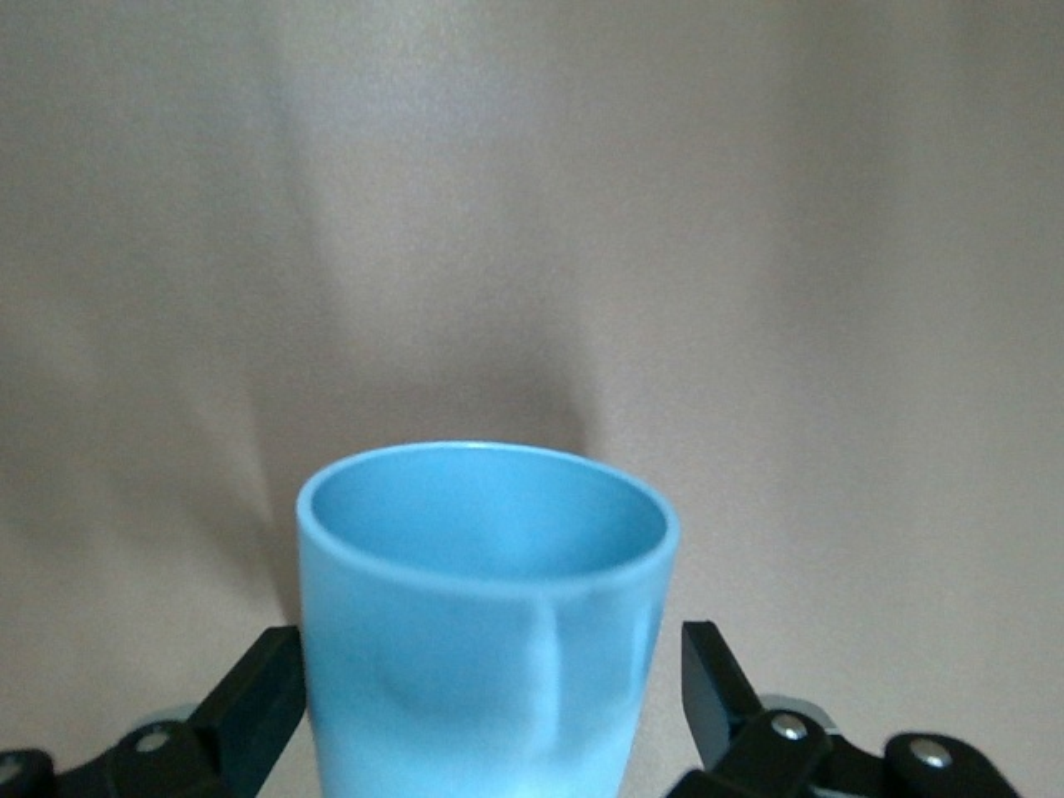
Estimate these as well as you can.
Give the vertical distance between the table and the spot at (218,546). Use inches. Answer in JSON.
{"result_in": 0.0}
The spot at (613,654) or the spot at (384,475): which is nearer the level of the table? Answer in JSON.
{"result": "spot at (384,475)"}
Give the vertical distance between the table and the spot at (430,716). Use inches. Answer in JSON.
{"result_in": 2.9}
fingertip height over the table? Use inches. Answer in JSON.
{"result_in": 1.1}
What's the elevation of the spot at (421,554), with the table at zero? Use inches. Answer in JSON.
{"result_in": 0.8}
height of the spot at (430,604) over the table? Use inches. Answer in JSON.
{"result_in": 3.0}
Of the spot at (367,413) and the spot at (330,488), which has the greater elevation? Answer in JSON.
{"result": "spot at (330,488)"}
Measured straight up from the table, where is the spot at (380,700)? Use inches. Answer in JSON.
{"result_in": 2.7}
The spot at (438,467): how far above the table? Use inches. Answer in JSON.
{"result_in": 0.8}
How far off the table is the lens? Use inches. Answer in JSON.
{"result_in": 7.2}
